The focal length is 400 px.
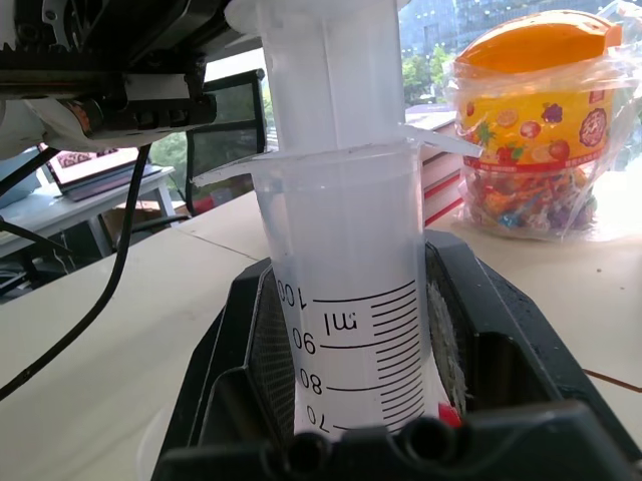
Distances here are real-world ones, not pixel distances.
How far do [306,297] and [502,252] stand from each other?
31.7 centimetres

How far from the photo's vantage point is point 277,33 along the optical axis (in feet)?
0.239

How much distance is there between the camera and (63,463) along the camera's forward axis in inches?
9.50

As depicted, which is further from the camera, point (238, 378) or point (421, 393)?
point (421, 393)

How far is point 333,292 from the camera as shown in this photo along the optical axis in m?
0.080

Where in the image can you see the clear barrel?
(345, 330)

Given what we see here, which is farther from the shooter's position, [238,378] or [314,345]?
[314,345]

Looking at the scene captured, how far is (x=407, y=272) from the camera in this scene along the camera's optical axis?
0.269ft

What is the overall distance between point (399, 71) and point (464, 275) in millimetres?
41

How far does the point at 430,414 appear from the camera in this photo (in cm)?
9.4

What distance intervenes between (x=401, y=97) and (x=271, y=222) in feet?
0.121

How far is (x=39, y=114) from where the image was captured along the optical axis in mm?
182

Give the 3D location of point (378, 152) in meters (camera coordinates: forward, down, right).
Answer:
(0.074, -0.016, 0.012)

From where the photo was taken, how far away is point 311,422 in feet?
0.310

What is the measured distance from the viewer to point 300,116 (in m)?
0.077

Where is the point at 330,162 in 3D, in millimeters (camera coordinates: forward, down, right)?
(74, -14, 3)

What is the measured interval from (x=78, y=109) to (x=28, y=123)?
0.099 meters
